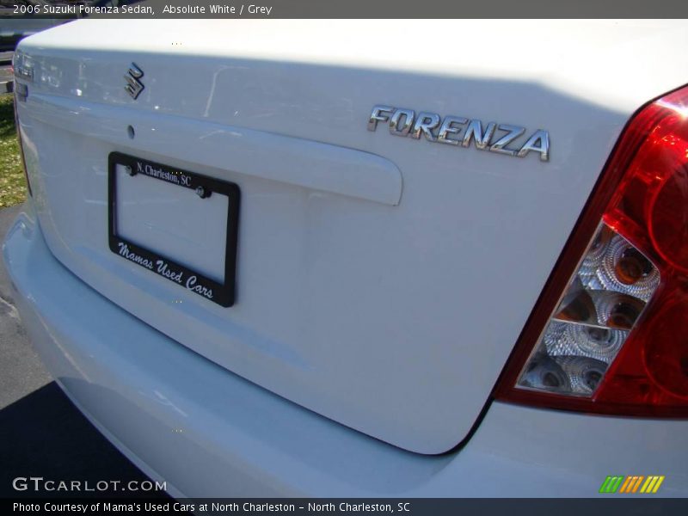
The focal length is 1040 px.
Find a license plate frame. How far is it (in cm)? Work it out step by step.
Pixel: (154, 257)
Opposite edges: (111, 152), (233, 304)
Span in pixels = √((233 - 111)² + (304 - 152)²) = 195 px
Actual span ≈ 26.4 cm
Depth = focal length · actual span / span in pixels = 1040 · 26.4 / 195 = 140.8 cm
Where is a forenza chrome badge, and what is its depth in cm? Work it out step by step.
Pixel: (461, 131)
Opposite edges: (370, 117), (549, 146)
Span in pixels = √((549 - 370)² + (146 - 117)²) = 181 px
Actual span ≈ 18.9 cm
Depth = focal length · actual span / span in pixels = 1040 · 18.9 / 181 = 108.6 cm
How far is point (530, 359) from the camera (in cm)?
109.6
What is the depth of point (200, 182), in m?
1.36
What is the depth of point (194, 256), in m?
1.43
